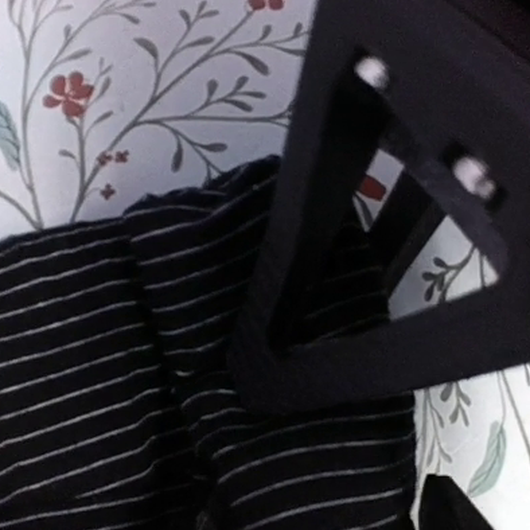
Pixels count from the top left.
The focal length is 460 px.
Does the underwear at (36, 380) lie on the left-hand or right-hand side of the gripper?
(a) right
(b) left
b
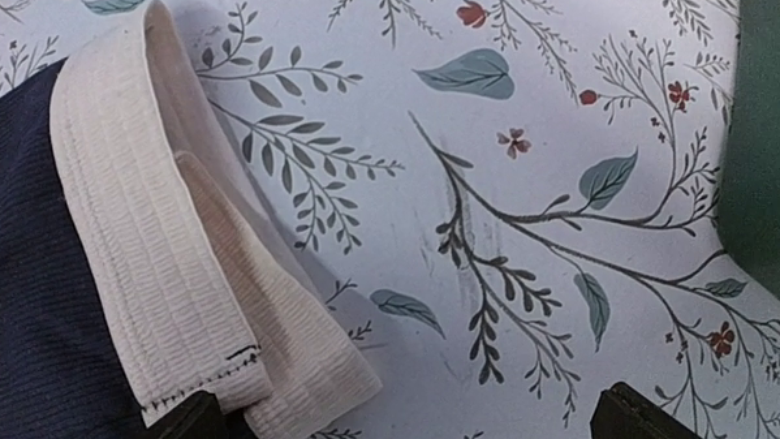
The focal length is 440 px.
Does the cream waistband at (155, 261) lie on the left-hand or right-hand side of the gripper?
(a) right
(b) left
b
